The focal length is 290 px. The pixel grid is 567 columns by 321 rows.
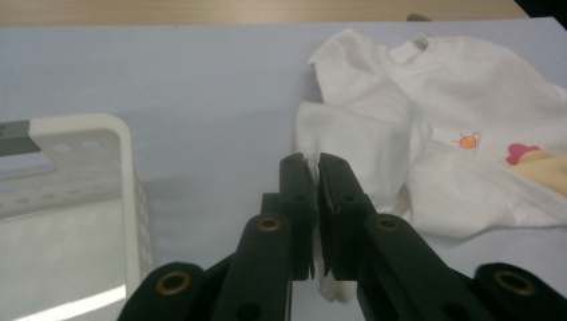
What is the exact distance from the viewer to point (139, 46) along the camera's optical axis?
0.918 feet

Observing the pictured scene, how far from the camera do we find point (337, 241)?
7.6cm

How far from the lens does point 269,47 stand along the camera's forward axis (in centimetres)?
31.4

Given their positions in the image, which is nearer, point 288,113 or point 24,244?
point 24,244

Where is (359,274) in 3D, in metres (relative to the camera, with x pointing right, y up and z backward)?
(0.020, -0.030, -0.075)

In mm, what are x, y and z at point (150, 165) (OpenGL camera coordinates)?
(-105, -4, -228)

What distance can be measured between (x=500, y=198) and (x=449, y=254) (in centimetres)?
8.4

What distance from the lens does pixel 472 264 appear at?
245 millimetres

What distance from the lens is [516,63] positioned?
0.31 meters

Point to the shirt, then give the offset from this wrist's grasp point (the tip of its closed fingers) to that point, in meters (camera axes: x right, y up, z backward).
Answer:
(454,100), offset (0.182, 0.074, -0.211)

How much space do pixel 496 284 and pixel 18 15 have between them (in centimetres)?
42.7

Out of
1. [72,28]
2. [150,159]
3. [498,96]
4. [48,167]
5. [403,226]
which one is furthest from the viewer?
[498,96]

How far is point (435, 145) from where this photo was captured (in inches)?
10.99

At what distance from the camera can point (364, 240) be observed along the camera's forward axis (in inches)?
2.76

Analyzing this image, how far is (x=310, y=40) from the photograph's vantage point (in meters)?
0.33

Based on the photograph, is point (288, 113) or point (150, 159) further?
point (288, 113)

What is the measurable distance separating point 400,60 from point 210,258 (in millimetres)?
295

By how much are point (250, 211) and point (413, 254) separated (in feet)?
0.58
